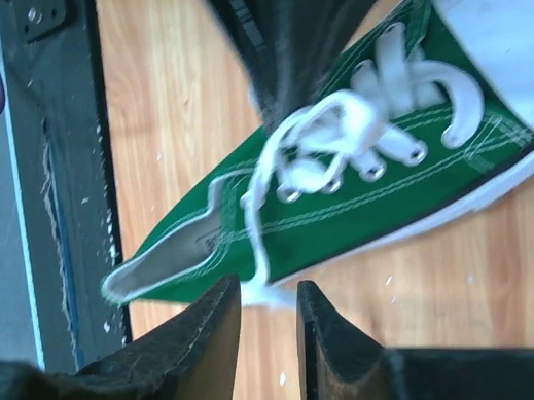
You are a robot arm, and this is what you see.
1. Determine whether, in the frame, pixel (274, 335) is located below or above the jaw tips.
Below
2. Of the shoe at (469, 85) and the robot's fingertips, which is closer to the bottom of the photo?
The robot's fingertips
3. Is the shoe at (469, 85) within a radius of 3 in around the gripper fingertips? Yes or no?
No
